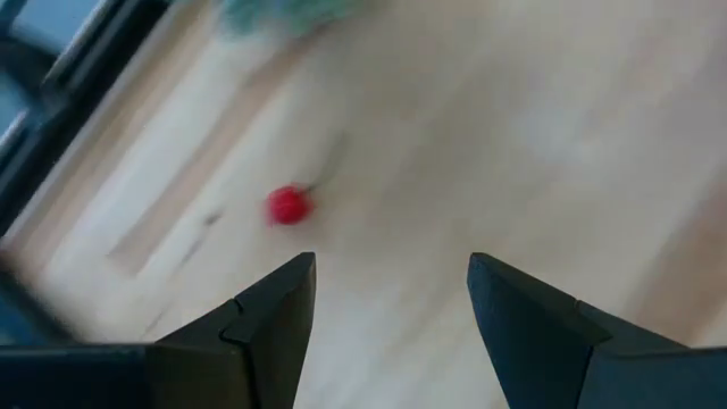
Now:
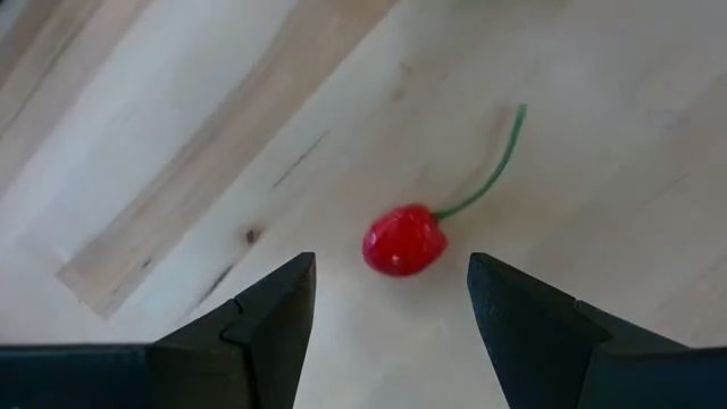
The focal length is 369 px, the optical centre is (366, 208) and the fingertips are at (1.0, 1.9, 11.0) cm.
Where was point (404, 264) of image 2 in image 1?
[290, 217]
